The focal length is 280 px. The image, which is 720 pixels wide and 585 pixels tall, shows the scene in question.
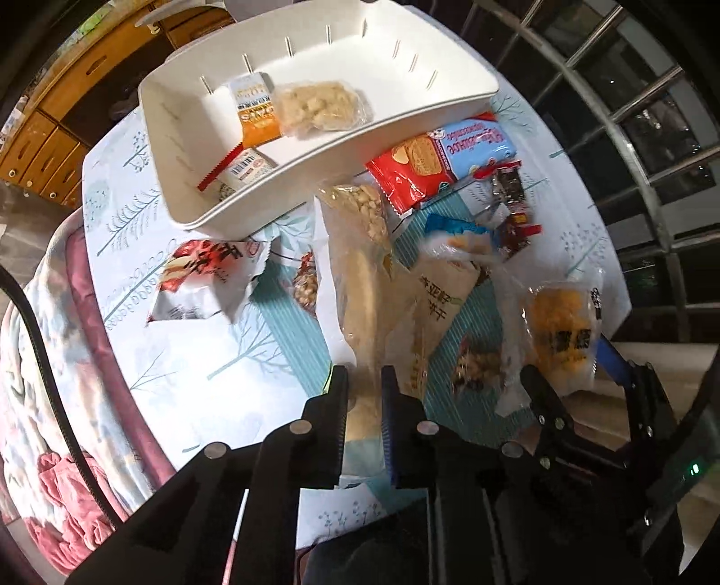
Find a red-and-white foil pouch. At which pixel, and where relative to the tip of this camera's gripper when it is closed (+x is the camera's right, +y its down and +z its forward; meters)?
[203,279], offset (-0.119, -0.055, 0.059)

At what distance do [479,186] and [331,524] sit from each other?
0.41 metres

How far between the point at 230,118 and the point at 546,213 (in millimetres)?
402

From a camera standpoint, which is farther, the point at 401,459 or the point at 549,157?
the point at 549,157

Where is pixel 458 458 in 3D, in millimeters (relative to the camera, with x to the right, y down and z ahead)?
(29, 43, 67)

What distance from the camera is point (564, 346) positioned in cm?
15.6

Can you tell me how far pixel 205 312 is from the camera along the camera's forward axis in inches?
7.94

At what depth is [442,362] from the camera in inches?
10.08

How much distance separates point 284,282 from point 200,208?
4.29 inches

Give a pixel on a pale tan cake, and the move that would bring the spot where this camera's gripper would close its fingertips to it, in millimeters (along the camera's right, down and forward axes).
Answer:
(367, 288), offset (5, -43, 13)

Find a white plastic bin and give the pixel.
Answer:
[450,97]

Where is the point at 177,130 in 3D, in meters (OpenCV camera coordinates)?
(-0.222, -0.216, 0.237)

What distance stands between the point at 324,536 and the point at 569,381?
0.997 ft

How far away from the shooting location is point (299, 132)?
23.4cm

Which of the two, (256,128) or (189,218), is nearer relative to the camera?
(189,218)

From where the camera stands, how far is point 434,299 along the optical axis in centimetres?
24.5

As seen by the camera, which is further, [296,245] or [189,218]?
[296,245]

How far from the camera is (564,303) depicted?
155 mm

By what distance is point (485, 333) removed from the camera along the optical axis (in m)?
0.26

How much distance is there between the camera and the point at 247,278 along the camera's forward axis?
22.1cm

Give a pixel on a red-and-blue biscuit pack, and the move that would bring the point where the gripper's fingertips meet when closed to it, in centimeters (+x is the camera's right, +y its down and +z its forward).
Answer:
(446, 158), offset (8.1, -16.9, 8.9)

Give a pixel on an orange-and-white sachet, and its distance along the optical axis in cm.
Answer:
[254, 110], 23.2 cm
